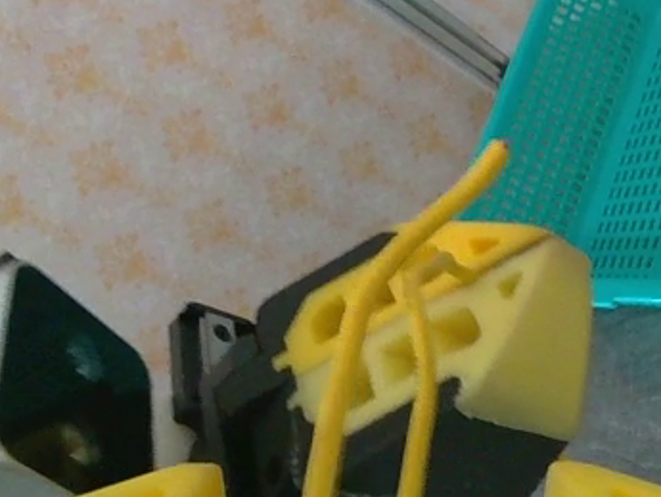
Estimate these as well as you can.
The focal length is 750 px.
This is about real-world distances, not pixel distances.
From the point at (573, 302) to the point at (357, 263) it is 0.050 m.
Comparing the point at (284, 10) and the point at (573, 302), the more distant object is the point at (284, 10).
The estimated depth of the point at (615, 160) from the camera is 0.596 m.
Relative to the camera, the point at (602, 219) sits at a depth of 0.579 m.
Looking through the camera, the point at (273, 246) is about 0.814 m away.
